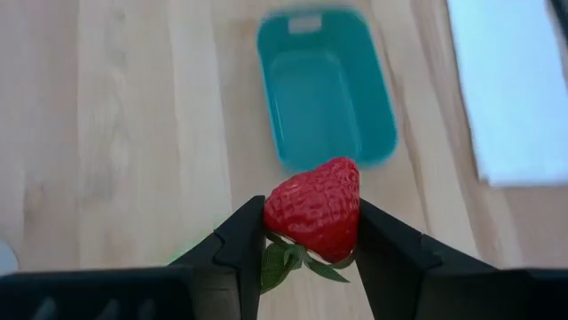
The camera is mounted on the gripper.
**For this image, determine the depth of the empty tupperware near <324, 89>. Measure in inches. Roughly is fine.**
~12 inches

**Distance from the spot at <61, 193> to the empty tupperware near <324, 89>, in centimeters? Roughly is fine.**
~28 centimeters

